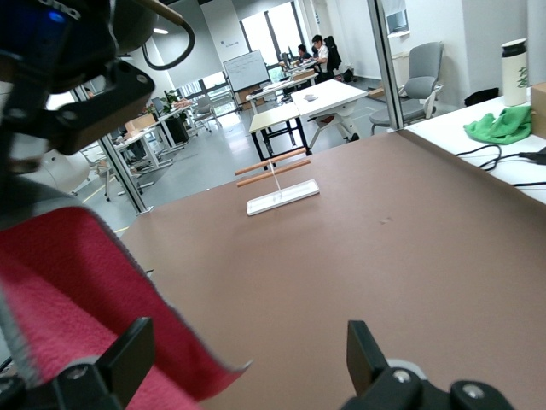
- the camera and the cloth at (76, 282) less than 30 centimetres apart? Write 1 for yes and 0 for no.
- 1
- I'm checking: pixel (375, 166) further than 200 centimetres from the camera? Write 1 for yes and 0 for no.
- 0
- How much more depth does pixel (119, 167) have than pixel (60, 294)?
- About 126.4 centimetres.
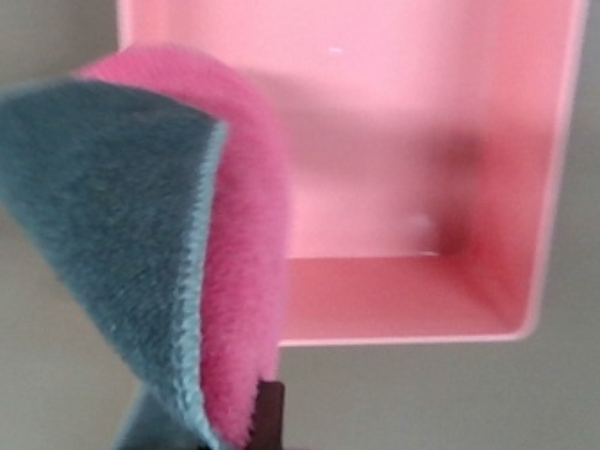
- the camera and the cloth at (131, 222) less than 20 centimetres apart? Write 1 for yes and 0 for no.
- 1
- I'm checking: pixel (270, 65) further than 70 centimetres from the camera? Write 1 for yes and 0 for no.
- 0
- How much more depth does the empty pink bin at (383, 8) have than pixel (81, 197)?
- About 28.8 centimetres.
